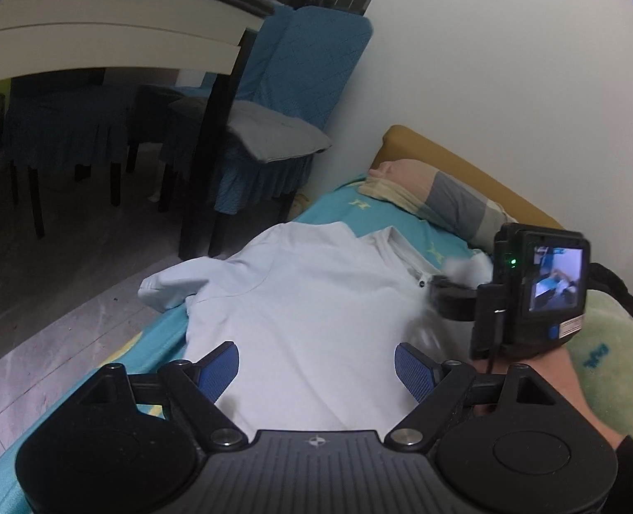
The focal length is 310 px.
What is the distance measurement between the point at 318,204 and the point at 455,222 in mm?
374

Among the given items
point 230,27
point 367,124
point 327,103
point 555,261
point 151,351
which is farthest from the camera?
point 367,124

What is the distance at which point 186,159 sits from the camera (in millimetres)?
827

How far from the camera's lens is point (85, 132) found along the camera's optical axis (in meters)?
0.66

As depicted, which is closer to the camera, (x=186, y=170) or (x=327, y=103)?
(x=186, y=170)

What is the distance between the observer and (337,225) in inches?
17.02

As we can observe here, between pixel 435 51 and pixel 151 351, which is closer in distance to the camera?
pixel 151 351

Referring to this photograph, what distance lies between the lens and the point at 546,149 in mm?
886

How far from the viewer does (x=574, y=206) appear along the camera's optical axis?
900 mm

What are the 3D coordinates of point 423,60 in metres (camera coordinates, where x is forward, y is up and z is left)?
(0.968, 0.770, -0.412)

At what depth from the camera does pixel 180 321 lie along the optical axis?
24.9 cm

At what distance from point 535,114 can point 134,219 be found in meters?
1.54

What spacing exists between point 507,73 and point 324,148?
2.584ft

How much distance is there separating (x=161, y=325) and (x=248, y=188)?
0.69 metres

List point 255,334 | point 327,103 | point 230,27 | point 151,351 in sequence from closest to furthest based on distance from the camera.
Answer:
1. point 151,351
2. point 255,334
3. point 230,27
4. point 327,103

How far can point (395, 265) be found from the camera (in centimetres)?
43.1

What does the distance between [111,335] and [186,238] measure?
0.37 m

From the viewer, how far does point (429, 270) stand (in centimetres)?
47.3

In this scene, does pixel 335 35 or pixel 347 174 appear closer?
pixel 335 35

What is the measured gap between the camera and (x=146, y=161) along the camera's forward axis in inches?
52.88

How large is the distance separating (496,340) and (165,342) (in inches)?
9.85

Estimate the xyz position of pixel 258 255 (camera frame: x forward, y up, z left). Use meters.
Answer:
(0.369, 0.002, 0.070)

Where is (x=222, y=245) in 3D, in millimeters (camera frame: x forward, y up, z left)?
(986, 39, 310)
